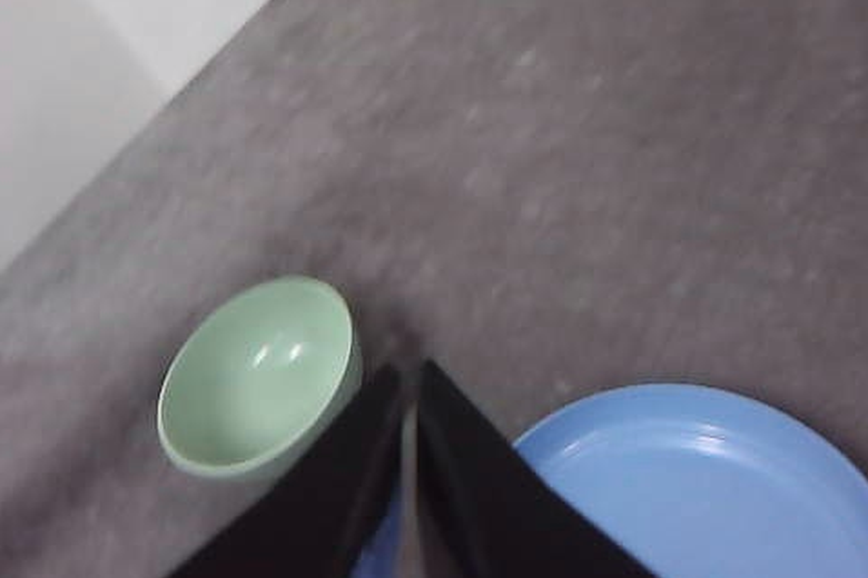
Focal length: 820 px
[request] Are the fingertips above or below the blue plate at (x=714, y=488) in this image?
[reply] above
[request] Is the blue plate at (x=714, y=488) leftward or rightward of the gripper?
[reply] right
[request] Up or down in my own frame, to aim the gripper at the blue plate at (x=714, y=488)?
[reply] down
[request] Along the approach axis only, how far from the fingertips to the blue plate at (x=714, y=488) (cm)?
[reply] 21.4
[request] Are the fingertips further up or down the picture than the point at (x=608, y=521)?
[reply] up
